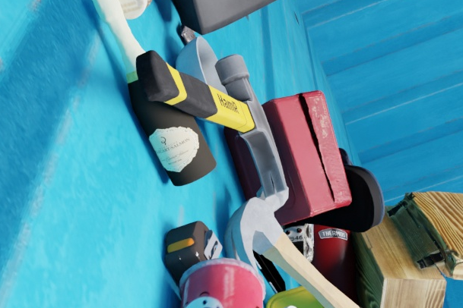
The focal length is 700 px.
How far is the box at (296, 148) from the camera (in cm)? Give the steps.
Opposite edges: (271, 99), (309, 218)
Real span across the line of sight: about 16.1 cm
Span in the image = sqrt((309 - 271)^2 + (218 - 99)^2) = 125 px
Distance = focal length * real span / span in the image = 700 * 16.1 / 125 = 90.2 cm
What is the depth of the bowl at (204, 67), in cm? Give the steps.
Opposite edges: (175, 64), (226, 90)
Real span across the line of sight: about 6.7 cm
Span in the image = sqrt((226 - 175)^2 + (90 - 64)^2) = 57 px
Distance = focal length * real span / span in the image = 700 * 6.7 / 57 = 82.3 cm
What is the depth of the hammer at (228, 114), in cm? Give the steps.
Opposite edges: (136, 60), (288, 191)
Real span across the line of sight: about 19.3 cm
Span in the image = sqrt((288 - 136)^2 + (191 - 60)^2) = 201 px
Distance = focal length * real span / span in the image = 700 * 19.3 / 201 = 67.2 cm
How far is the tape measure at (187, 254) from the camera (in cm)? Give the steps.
Opposite edges: (164, 264), (213, 231)
Real span across the line of sight: about 5.2 cm
Span in the image = sqrt((213 - 164)^2 + (264 - 231)^2) = 59 px
Distance = focal length * real span / span in the image = 700 * 5.2 / 59 = 61.7 cm
